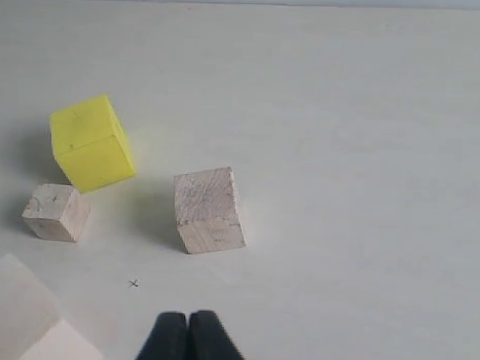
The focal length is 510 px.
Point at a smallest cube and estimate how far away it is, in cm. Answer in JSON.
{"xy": [56, 213], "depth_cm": 45.3}
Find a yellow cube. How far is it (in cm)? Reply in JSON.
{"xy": [90, 141], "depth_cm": 45.9}
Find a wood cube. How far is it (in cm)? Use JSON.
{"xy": [10, 352], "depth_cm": 33.3}
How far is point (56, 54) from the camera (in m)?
0.670
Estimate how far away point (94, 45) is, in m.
0.660
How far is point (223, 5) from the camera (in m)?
0.642
